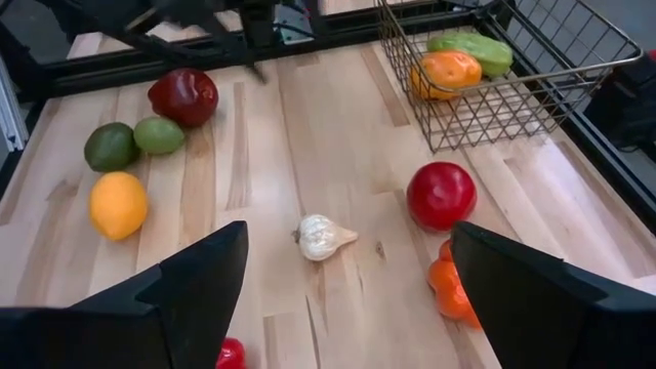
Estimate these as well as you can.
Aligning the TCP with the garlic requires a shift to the left.
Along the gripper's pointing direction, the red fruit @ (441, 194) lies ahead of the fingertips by one hundred ninety-nine millimetres.
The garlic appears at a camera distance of three hundred nineteen millimetres.
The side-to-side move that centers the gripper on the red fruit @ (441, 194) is one hundred millimetres right.
